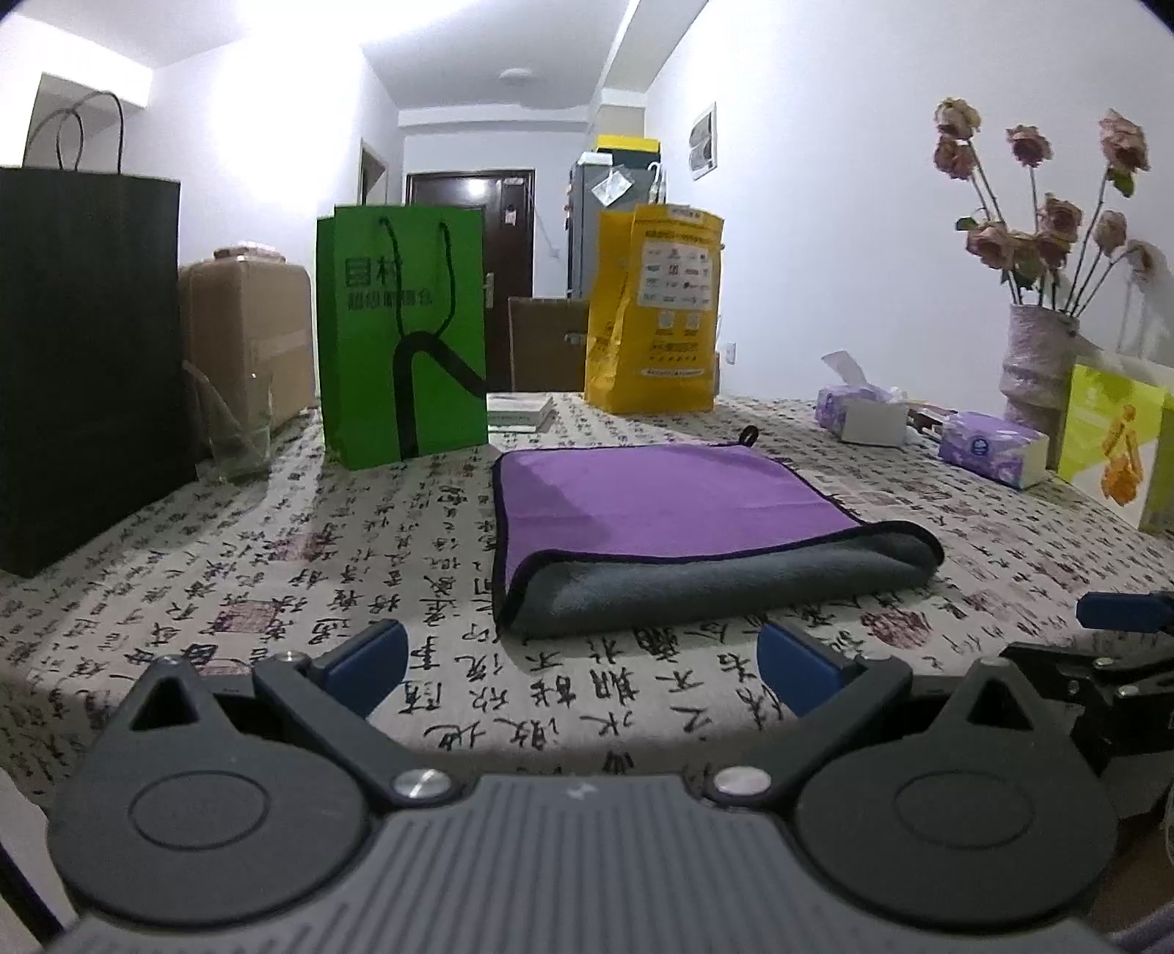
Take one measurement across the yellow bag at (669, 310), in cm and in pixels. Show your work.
True size ≈ 19.5 cm
Endpoints: (590, 307), (717, 313)
Size in the image = sqrt((717 - 590)^2 + (313 - 307)^2) = 127 px
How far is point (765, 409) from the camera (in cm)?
87.6
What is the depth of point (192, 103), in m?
1.801
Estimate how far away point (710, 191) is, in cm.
228.3
